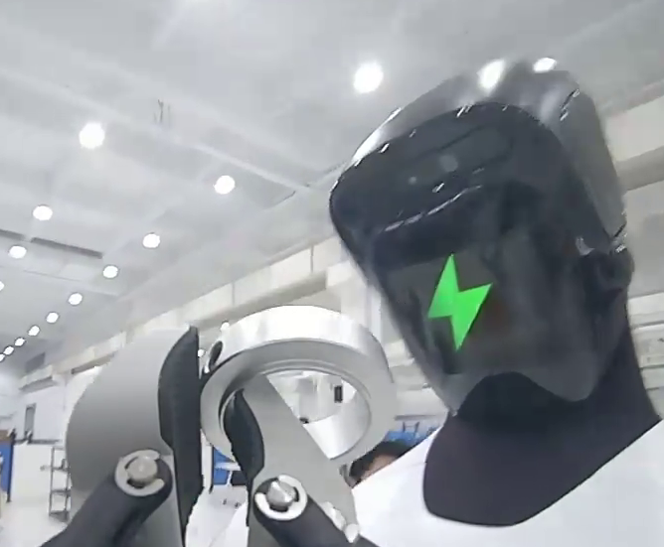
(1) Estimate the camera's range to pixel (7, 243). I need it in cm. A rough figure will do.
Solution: 691 centimeters.
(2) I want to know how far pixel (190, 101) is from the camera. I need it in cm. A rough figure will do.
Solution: Depth: 552 centimeters.
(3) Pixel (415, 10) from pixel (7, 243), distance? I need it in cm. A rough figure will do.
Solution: I get 637 centimeters.
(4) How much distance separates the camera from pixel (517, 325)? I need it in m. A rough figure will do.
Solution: Maybe 0.33 meters.
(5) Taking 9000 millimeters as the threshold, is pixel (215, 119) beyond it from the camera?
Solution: no
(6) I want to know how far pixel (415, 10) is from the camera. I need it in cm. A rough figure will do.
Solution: Approximately 520 centimeters.
